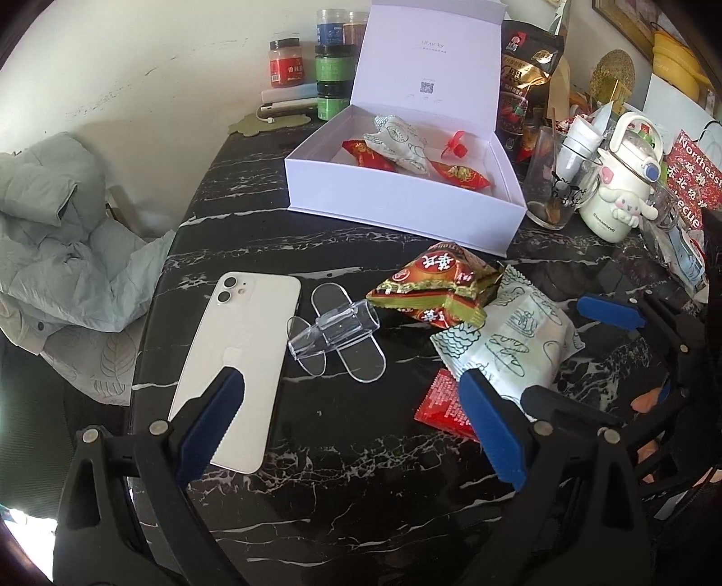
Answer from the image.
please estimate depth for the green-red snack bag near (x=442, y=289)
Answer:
The green-red snack bag near (x=442, y=289) is at a depth of 0.159 metres.
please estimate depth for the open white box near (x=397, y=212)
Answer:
The open white box near (x=397, y=212) is at a depth of 0.242 metres.
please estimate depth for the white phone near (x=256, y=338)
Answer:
The white phone near (x=256, y=338) is at a depth of 0.177 metres.
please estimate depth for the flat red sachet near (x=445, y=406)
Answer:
The flat red sachet near (x=445, y=406) is at a depth of 0.151 metres.
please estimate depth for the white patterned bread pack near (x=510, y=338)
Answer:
The white patterned bread pack near (x=510, y=338) is at a depth of 0.143 metres.
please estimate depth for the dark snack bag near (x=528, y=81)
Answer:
The dark snack bag near (x=528, y=81) is at a depth of 0.291 metres.
